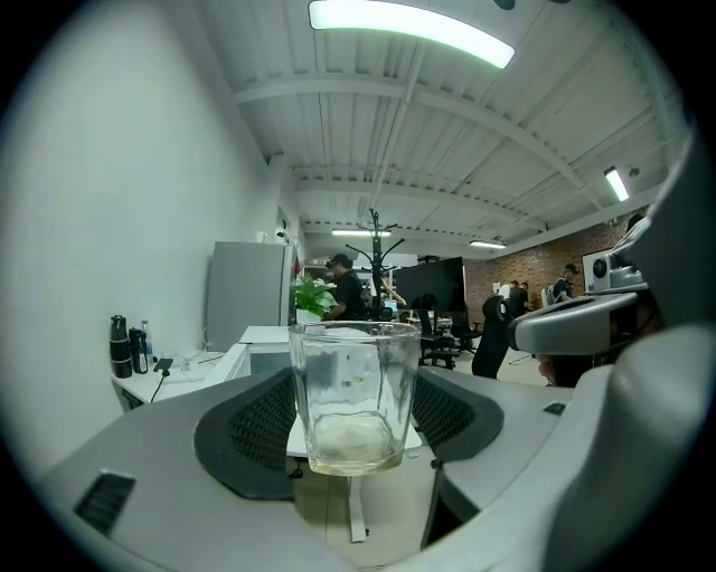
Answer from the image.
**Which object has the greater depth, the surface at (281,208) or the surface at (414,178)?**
surface at (414,178)

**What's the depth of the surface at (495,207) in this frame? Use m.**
2.47

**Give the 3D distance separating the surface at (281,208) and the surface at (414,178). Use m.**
1.87

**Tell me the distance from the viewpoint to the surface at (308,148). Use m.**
1.63

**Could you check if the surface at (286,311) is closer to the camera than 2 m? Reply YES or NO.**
YES

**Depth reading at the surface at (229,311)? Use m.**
0.89

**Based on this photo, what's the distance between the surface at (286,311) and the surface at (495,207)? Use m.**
3.73

